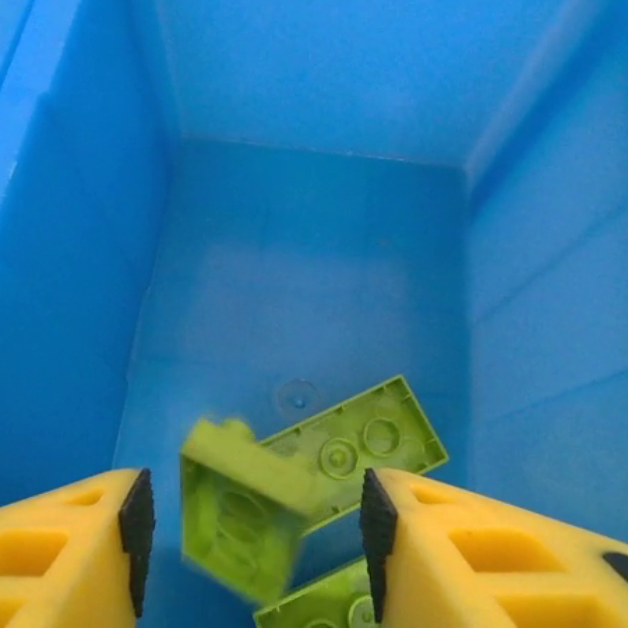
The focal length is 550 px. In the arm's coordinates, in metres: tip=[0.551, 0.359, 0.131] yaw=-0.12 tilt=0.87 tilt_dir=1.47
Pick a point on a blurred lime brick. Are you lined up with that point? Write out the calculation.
Blurred lime brick: pixel (236, 517)
Going straight down, the gripper lands at: (262, 506)
Offset right in the picture: about -0.008 m
Offset up in the picture: about -0.003 m
Picture right, in the arm's axes = (cos(yaw), sin(yaw)) = (cos(-0.12), sin(-0.12)) = (0.993, -0.120)
Picture up, in the arm's axes = (-sin(yaw), cos(yaw)) = (0.120, 0.993)
Move = offset right * picture right + offset up * picture up = -0.008 * (0.993, -0.120) + (-0.003) * (0.120, 0.993) = (-0.008, -0.002) m
Target = tip + move = (0.551, 0.359) + (-0.008, -0.002) = (0.543, 0.357) m
Distance to move = sqrt((-0.008)^2 + (-0.002)^2) = 0.008 m
Lined up (within 0.02 m)? 0.008 < 0.02, so yes
